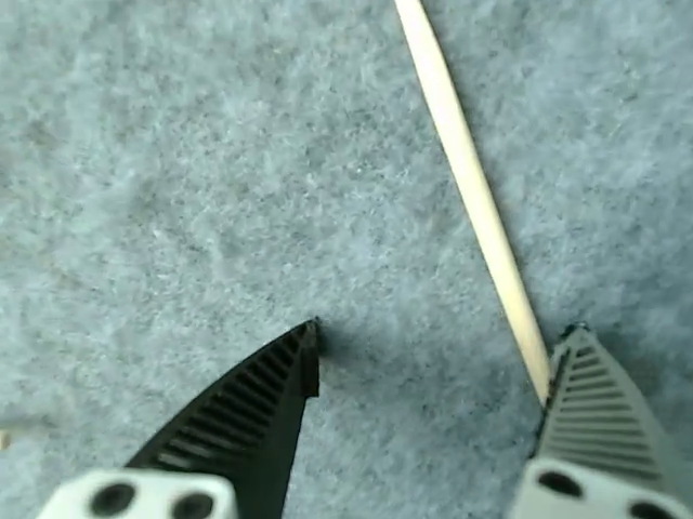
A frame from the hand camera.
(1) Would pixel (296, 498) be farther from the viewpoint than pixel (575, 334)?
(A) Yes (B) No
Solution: A
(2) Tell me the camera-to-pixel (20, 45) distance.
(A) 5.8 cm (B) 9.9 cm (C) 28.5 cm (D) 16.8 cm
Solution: B
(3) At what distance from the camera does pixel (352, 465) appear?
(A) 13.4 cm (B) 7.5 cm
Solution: A
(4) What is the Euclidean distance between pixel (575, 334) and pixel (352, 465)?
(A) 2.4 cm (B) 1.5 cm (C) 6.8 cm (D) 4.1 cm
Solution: C
